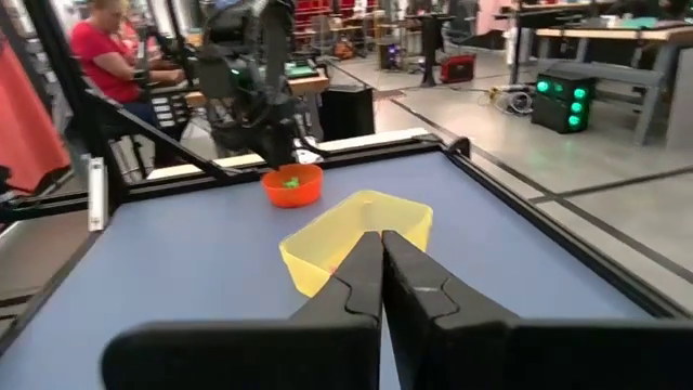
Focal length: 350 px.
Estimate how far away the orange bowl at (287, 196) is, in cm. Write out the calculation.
True size ≈ 11.6 cm
Edges: (263, 185), (321, 185)
Apparent size = 321 − 263 = 58 px
Distance from the camera = focal length × true size / apparent size = 350 × 11.6 / 58 = 70.0 cm
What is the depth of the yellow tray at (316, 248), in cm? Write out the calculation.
True size ≈ 20.7 cm
Edges: (287, 263), (427, 206)
Apparent size = √((427 − 287)² + (263 − 206)²) = 151 px
Distance from the camera = focal length × true size / apparent size = 350 × 20.7 / 151 = 48.0 cm
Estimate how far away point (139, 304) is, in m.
0.459
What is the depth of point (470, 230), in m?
0.543
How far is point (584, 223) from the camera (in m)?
1.949
